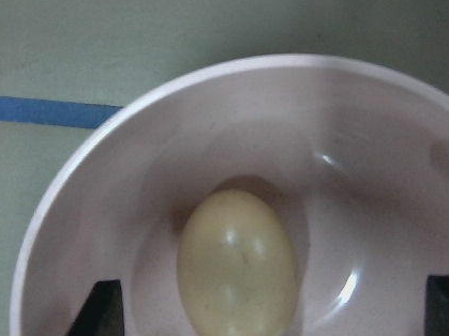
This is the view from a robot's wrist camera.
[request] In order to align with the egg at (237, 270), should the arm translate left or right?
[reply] For the egg at (237, 270), it's left.
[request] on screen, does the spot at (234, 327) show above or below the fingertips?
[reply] The spot at (234, 327) appears below the fingertips in the image.
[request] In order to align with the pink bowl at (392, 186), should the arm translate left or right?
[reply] For the pink bowl at (392, 186), it's right.
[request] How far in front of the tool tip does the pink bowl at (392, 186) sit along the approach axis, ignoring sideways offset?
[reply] 1.7 cm more.
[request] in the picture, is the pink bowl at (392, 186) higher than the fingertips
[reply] Yes.
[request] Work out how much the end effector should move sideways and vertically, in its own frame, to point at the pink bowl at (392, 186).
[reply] The gripper should go 4.4 cm to the right and 3.0 cm up.
